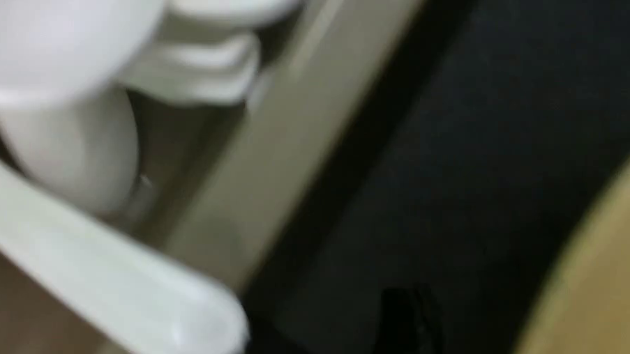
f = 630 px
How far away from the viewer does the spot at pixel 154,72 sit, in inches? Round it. 6
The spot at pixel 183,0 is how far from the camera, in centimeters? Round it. 14
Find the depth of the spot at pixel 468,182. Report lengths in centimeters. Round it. 19
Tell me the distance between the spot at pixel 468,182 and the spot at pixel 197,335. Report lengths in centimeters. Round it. 12
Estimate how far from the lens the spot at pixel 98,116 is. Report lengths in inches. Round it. 7
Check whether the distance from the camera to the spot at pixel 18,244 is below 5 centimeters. No.
